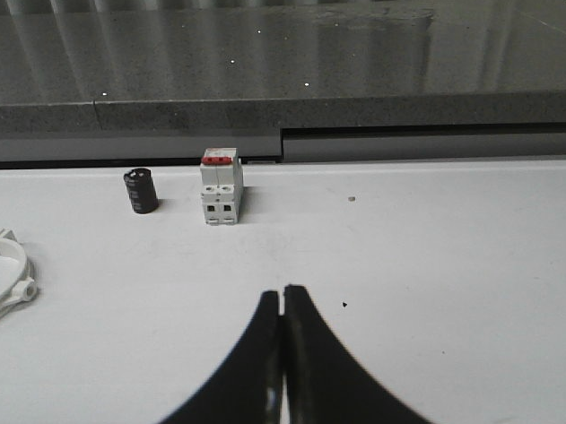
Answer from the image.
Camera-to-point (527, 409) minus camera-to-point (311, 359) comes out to nine inches.
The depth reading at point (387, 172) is twenty-two inches.
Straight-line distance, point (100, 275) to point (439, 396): twelve inches.
